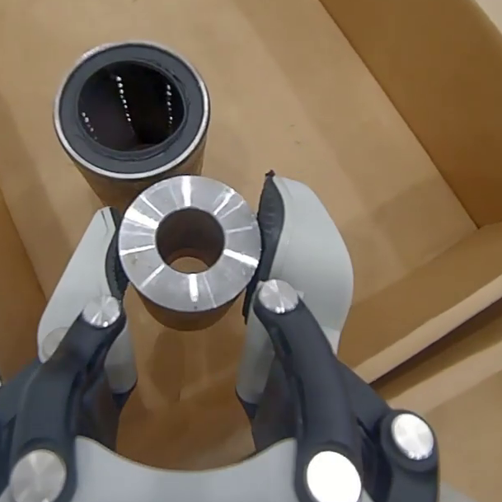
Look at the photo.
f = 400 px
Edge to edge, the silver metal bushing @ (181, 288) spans 3.8 cm.
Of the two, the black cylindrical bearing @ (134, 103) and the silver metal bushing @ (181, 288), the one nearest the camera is the silver metal bushing.
